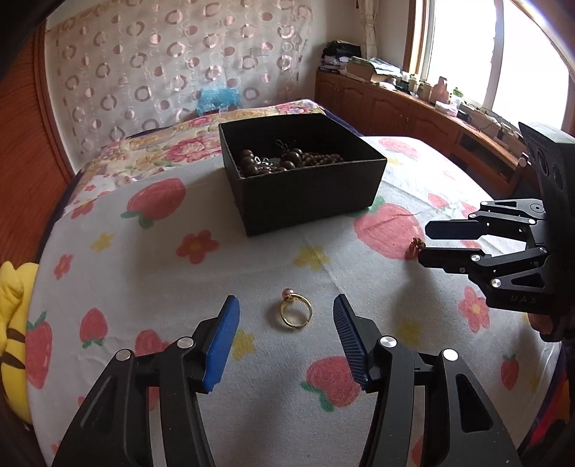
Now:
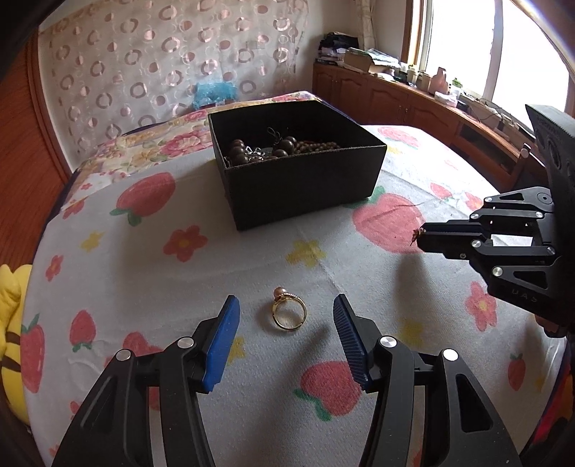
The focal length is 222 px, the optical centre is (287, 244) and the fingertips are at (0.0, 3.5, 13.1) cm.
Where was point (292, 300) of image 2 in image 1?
[299, 300]
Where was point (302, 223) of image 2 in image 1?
[308, 230]
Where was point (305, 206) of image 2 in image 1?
[310, 215]
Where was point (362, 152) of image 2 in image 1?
[364, 166]
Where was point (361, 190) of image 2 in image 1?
[363, 200]
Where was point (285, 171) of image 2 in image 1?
[293, 182]
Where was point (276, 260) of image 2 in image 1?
[284, 264]
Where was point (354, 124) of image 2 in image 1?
[356, 137]
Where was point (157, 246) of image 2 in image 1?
[170, 249]
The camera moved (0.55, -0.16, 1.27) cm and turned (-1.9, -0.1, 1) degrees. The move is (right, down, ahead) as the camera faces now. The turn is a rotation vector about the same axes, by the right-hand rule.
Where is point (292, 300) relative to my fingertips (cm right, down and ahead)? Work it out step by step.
Same point in image 1: (299, 300)
Lens distortion: small
With the camera's turn undone = (299, 300) rotated by (1.9, 0.1, -1) degrees = (300, 292)
Disparity in x = 300 − 292 = 8 px, too small to triangulate
Depth ≈ 13.3 cm
Right of the camera = (x − centre x) × depth ÷ focal length = (292 − 287) × 13.3 ÷ 222 = 0.3 cm
Down from the camera = (y − centre y) × depth ÷ focal length = (300 − 244) × 13.3 ÷ 222 = 3.4 cm
From the fingertips = (right, down, depth) − fingertips = (0.3, 3.4, 13.3) − (0.0, 3.5, 13.1) = (0.3, -0.1, 0.2) cm
Between the fingers? yes
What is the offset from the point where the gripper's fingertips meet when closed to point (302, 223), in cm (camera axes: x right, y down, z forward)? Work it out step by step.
Same point in image 1: (308, 230)
Lens distortion: small
With the camera's turn undone = (308, 230) rotated by (1.9, 0.1, -1) degrees = (308, 222)
Disparity in x = 308 − 302 = 6 px, too small to triangulate
Depth ≈ 17.4 cm
Right of the camera = (x − centre x) × depth ÷ focal length = (302 − 287) × 17.4 ÷ 222 = 1.2 cm
Down from the camera = (y − centre y) × depth ÷ focal length = (223 − 244) × 17.4 ÷ 222 = -1.6 cm
From the fingertips = (right, down, depth) − fingertips = (1.2, -1.6, 17.4) − (0.0, 3.5, 13.1) = (1.2, -5.1, 4.3) cm
Between the fingers? no
